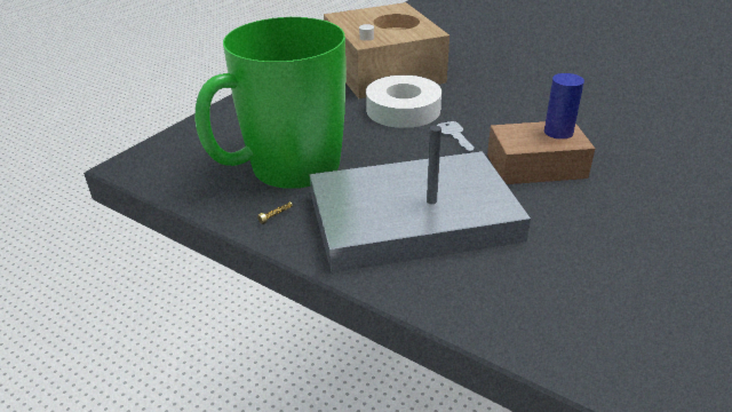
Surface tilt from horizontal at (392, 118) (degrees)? Around 90°.
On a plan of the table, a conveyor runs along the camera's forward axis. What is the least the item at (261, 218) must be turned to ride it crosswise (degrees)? Around 42°.
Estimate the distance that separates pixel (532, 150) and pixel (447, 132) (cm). Around 9 cm.
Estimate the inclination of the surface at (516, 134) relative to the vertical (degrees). Around 90°.
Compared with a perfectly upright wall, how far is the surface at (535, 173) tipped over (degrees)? Around 0°.
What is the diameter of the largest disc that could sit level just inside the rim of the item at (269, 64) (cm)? Around 8 cm.
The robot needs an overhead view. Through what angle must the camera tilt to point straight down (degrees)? Around 54°.
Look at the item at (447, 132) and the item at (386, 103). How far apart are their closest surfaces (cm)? Around 1 cm.
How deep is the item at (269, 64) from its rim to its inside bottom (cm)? Around 10 cm.
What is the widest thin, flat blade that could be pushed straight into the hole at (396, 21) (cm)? Around 5 cm.
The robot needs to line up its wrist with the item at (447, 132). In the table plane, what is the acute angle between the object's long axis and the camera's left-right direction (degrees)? Around 71°.
